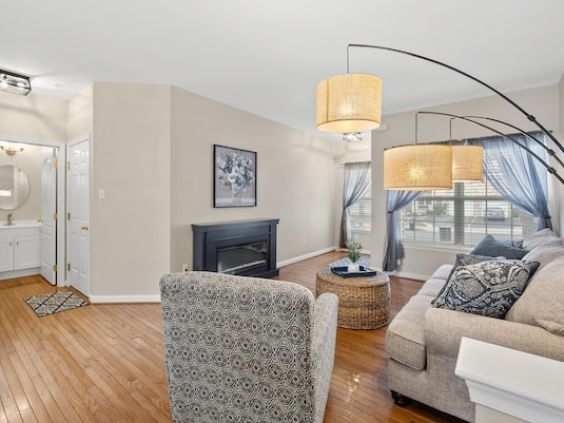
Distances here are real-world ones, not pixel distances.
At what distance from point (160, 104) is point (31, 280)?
11.2 ft

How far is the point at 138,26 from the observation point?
8.05 ft

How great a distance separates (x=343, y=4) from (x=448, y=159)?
1.41 metres

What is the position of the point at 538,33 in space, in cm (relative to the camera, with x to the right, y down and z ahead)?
(218, -152, 273)

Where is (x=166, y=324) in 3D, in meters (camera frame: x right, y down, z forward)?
(-0.55, 0.54, 1.39)

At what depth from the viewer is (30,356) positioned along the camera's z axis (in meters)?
2.27

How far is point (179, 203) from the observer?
12.4 feet

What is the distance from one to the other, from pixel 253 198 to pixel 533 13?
366 centimetres

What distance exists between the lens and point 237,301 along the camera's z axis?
1259 mm

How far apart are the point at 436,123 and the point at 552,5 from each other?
2205 millimetres

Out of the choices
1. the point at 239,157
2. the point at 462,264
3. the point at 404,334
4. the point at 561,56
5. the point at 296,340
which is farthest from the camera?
the point at 239,157

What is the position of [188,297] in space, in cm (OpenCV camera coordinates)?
(-42, 39, 132)

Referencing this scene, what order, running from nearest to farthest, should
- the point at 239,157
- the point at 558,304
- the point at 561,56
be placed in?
the point at 558,304 → the point at 561,56 → the point at 239,157

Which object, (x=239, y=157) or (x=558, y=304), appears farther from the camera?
(x=239, y=157)

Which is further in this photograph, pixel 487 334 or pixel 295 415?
pixel 487 334

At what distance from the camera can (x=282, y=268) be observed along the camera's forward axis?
549 cm

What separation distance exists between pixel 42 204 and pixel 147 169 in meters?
2.31

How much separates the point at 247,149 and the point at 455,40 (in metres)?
2.93

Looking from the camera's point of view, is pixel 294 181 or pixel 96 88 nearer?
pixel 96 88

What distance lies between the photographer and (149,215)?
11.8ft

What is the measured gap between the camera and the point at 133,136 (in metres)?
3.55

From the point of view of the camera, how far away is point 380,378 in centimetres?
218

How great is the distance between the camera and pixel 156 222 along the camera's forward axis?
362cm
